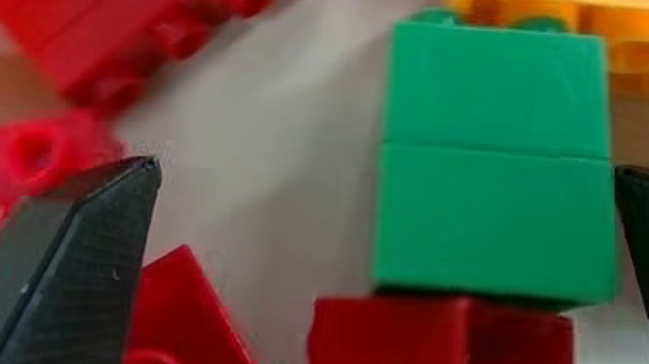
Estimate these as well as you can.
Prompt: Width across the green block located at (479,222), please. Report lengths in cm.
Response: 1.9 cm.

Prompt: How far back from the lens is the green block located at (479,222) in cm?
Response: 8.9 cm.

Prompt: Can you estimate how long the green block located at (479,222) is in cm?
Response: 3.1 cm.

